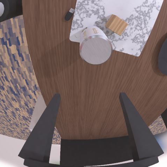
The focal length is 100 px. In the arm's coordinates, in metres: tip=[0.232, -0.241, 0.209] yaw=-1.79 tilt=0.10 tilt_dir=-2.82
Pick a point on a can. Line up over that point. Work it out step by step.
Can: pixel (94, 46)
Spot straight below the gripper: (85, 48)
Offset right in the picture ≈ 0.020 m
Offset up in the picture ≈ 0.004 m
Picture right, in the arm's axes = (cos(yaw), sin(yaw)) = (cos(-1.79), sin(-1.79)) = (-0.217, -0.976)
Picture up, in the arm's axes = (-sin(yaw), cos(yaw)) = (0.976, -0.217)
Move = offset right · picture right + offset up · picture up = 0.020 · (-0.217, -0.976) + 0.004 · (0.976, -0.217) = (0.000, -0.020) m
Target = tip + move = (0.232, -0.241) + (0.000, -0.020) = (0.232, -0.261) m
Distance to move = √(0.000² + (-0.020)²) = 0.02000 m
Lined up to begin with (within 0.02 m)? 0.02000 ≥ 0.02, so no
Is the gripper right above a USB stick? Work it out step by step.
USB stick: pixel (69, 14)
Spot straight below the gripper: (85, 48)
Offset right in the picture ≈ -0.040 m
Offset up in the picture ≈ 0.066 m
Picture right, in the arm's axes = (cos(yaw), sin(yaw)) = (cos(-1.79), sin(-1.79)) = (-0.217, -0.976)
Picture up, in the arm's axes = (-sin(yaw), cos(yaw)) = (0.976, -0.217)
Move = offset right · picture right + offset up · picture up = -0.040 · (-0.217, -0.976) + 0.066 · (0.976, -0.217) = (0.073, 0.025) m
Target = tip + move = (0.232, -0.241) + (0.073, 0.025) = (0.305, -0.216) m
Distance to move = √(0.073² + 0.025²) = 0.077 m
Lined up (within 0.02 m)? 0.077 ≥ 0.02, so no
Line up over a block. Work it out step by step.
Block: pixel (116, 25)
Spot straight below the gripper: (85, 48)
Offset right in the picture ≈ 0.083 m
Offset up in the picture ≈ 0.039 m
Picture right, in the arm's axes = (cos(yaw), sin(yaw)) = (cos(-1.79), sin(-1.79)) = (-0.217, -0.976)
Picture up, in the arm's axes = (-sin(yaw), cos(yaw)) = (0.976, -0.217)
Move = offset right · picture right + offset up · picture up = 0.083 · (-0.217, -0.976) + 0.039 · (0.976, -0.217) = (0.020, -0.089) m
Target = tip + move = (0.232, -0.241) + (0.020, -0.089) = (0.252, -0.330) m
Distance to move = √(0.020² + (-0.089)²) = 0.091 m
Lined up to begin with (within 0.02 m)? 0.091 ≥ 0.02, so no
